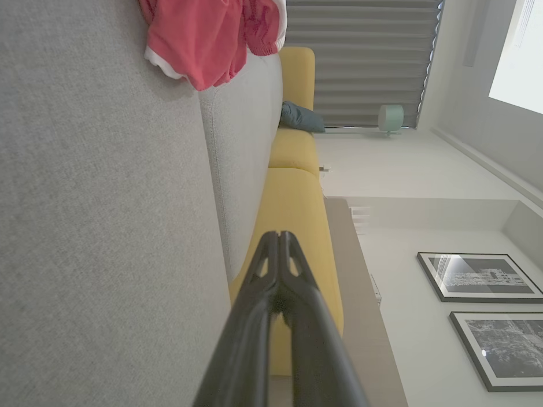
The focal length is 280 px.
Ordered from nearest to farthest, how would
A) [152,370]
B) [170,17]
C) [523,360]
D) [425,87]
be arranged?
[170,17] → [152,370] → [523,360] → [425,87]

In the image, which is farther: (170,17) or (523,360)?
(523,360)

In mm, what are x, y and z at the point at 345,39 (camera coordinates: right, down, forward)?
(858, -1901, 3299)

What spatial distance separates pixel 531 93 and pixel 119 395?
326.2cm

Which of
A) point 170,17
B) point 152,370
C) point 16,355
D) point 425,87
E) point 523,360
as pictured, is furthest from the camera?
point 425,87

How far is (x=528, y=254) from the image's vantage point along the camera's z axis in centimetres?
187.1

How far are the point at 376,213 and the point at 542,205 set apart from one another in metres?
1.19

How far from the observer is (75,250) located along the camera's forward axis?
0.532 ft

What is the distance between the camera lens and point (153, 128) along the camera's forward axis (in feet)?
0.81

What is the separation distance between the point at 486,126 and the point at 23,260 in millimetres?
3597

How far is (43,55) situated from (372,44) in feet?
12.62

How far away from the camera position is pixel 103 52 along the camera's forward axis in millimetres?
186

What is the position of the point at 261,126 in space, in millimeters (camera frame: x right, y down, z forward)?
(-38, -287, 1073)

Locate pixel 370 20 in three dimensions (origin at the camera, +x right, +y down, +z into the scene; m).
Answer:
(1.118, -2.060, 3.184)

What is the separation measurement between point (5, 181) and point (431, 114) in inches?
168.10

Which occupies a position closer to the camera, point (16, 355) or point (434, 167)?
point (16, 355)

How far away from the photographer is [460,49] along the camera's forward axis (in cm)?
322.0

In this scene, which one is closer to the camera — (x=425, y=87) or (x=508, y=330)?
(x=508, y=330)

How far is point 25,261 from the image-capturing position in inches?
5.25

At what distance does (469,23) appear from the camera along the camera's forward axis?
309.0 cm

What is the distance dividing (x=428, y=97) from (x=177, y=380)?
13.546ft

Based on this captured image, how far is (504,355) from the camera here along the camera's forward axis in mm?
1218

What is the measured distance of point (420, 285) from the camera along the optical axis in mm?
1668
